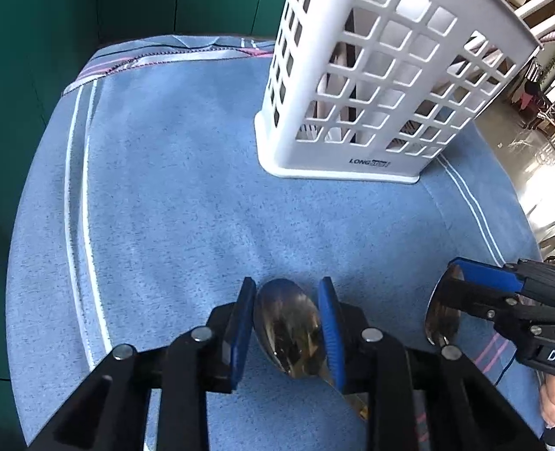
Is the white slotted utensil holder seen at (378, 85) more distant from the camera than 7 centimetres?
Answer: yes
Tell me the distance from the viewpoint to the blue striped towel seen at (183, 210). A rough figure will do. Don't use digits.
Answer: fifteen centimetres
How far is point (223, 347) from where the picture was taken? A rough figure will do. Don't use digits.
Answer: eight centimetres
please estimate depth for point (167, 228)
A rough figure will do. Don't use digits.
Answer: fourteen centimetres
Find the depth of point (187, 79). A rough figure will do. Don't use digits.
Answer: nineteen centimetres
